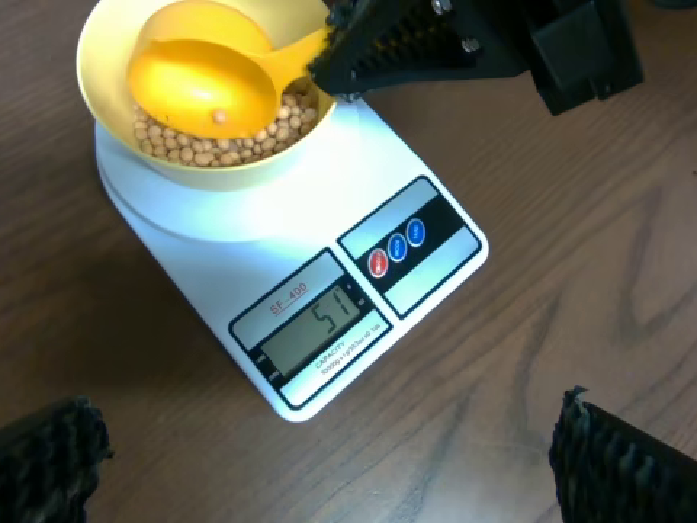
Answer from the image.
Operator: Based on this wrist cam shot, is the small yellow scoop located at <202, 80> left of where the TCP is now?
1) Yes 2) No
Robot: 1) Yes
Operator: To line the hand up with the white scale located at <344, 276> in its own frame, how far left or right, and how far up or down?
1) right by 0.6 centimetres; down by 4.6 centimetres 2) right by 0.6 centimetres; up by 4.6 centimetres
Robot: 1) right by 0.6 centimetres; down by 4.6 centimetres
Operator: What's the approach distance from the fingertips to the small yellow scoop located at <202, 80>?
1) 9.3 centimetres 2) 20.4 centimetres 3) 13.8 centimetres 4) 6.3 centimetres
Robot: 3) 13.8 centimetres
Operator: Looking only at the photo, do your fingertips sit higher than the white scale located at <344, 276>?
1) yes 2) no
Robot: 2) no
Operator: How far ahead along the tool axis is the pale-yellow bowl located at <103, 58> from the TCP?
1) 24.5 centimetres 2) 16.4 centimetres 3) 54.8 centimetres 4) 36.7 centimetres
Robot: 2) 16.4 centimetres
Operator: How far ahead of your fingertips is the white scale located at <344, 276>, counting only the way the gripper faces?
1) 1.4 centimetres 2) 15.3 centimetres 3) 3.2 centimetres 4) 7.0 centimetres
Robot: 2) 15.3 centimetres
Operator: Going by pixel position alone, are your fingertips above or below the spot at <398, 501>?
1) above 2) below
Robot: 1) above
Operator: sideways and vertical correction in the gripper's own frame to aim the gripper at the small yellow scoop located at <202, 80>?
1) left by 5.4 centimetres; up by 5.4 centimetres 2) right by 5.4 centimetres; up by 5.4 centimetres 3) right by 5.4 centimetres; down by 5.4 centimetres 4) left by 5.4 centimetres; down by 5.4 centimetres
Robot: 1) left by 5.4 centimetres; up by 5.4 centimetres
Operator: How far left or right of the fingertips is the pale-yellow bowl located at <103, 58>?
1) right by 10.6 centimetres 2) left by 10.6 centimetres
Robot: 2) left by 10.6 centimetres
